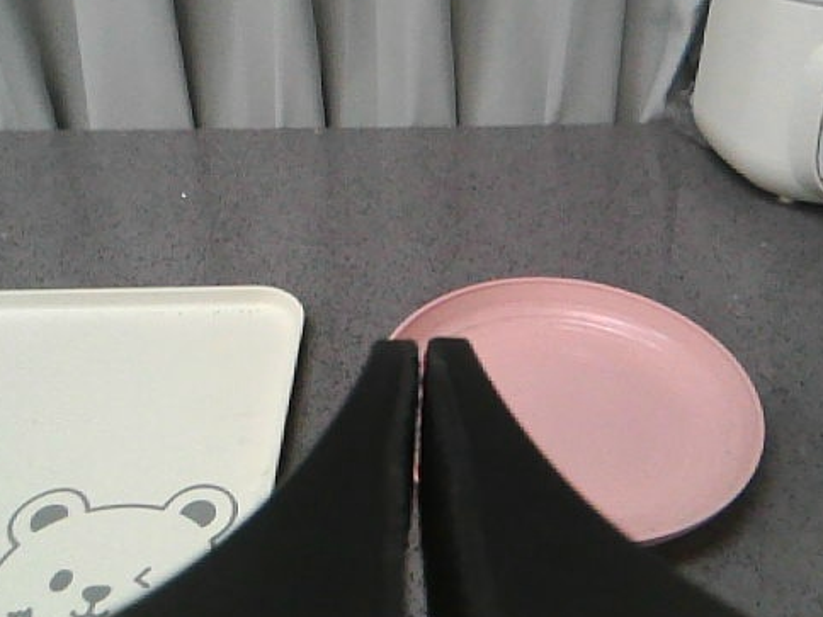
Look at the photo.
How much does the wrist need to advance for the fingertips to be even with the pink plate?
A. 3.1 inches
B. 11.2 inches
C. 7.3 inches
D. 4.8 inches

B

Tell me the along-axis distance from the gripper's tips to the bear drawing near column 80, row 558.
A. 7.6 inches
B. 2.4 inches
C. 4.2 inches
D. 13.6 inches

A

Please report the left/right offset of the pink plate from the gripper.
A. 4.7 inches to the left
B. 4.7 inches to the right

B

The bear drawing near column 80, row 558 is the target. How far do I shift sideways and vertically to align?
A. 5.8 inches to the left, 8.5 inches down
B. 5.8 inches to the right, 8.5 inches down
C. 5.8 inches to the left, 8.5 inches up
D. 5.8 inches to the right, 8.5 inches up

A

